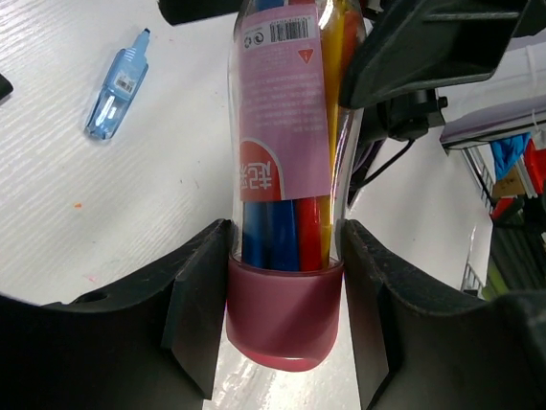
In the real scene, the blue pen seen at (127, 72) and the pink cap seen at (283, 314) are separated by 27.9 cm, point to point.
